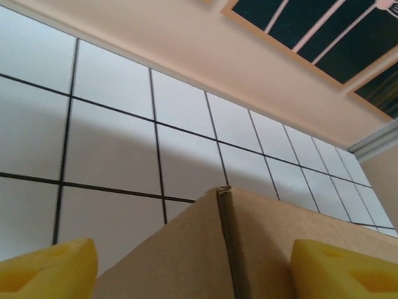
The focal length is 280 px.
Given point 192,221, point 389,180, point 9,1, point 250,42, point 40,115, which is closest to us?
point 192,221

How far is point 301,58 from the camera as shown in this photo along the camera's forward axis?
1.592 ft

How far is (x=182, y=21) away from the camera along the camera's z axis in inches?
15.20

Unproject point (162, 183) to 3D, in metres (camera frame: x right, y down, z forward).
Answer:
(-0.039, 0.036, 0.296)

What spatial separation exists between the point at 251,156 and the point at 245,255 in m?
0.350

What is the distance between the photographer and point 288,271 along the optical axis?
0.300ft

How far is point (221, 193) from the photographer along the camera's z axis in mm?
102

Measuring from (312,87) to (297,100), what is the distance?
38 millimetres

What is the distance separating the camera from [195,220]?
108 millimetres

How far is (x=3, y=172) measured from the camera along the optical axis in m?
0.206

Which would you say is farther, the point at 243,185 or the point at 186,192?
the point at 243,185

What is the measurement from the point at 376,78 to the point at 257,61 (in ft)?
0.898

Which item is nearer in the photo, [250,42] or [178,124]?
[178,124]

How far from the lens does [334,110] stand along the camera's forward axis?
624 millimetres

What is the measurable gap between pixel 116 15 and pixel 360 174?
63.3 cm

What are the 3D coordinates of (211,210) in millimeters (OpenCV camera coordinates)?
(5, 22, 103)

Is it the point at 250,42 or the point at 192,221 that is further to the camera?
the point at 250,42

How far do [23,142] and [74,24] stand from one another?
0.637 ft

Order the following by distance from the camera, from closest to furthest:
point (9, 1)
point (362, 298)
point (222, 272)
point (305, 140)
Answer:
point (362, 298) < point (222, 272) < point (9, 1) < point (305, 140)

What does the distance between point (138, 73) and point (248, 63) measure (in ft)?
0.644

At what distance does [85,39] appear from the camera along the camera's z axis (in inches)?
13.52

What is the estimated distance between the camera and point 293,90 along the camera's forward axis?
54.5 centimetres

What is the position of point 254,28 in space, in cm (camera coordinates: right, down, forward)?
(8.2, -18.1, 41.7)
